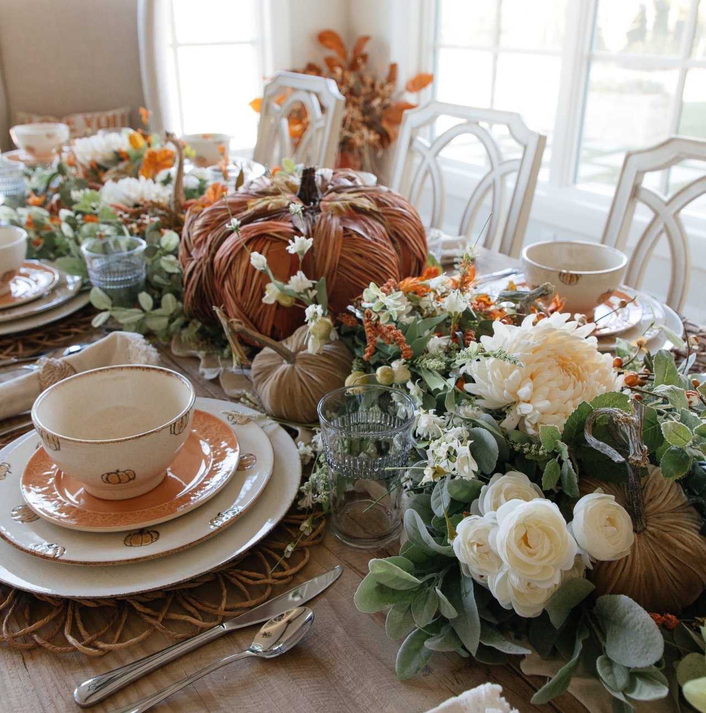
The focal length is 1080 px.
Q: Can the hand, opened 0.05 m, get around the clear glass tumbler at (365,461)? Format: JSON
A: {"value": false}
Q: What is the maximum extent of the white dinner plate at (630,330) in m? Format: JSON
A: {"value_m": 0.245}
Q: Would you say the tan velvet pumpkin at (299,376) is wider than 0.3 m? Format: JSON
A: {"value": false}
